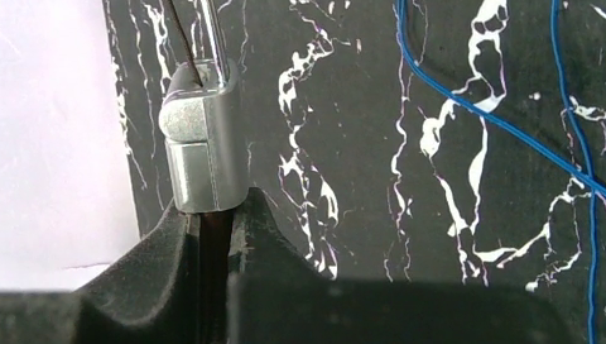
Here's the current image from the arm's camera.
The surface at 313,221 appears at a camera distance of 36.8 cm.
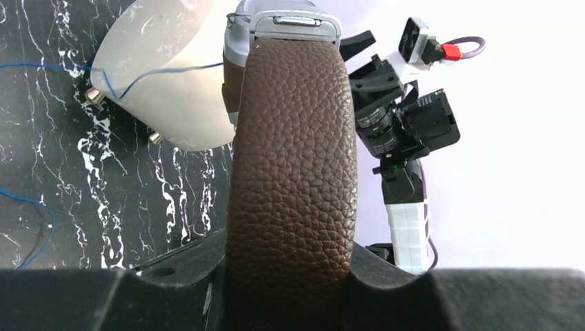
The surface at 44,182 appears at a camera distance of 38.6 cm.
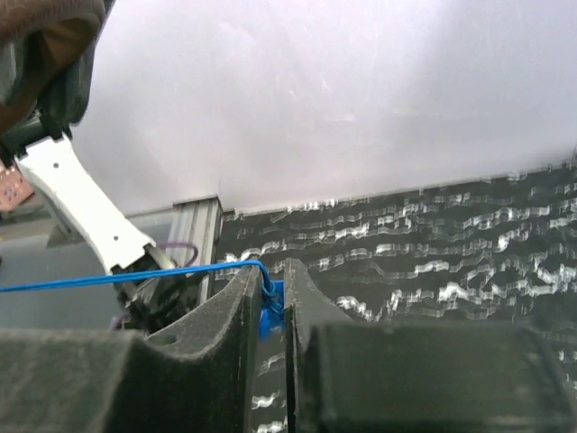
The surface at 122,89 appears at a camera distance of 66.9 cm.
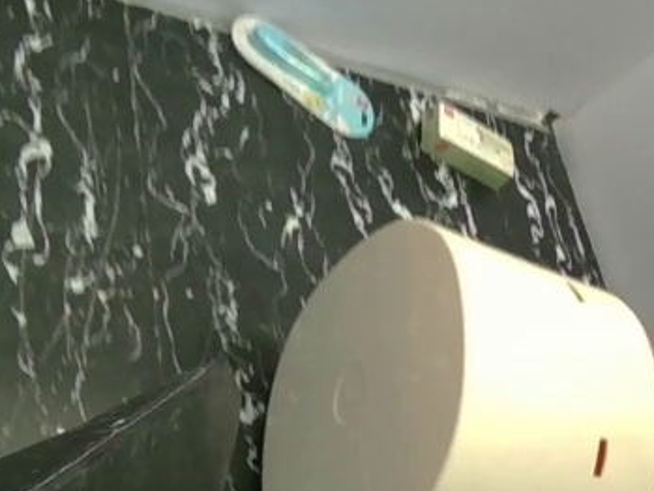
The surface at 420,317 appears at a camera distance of 47.8 cm.
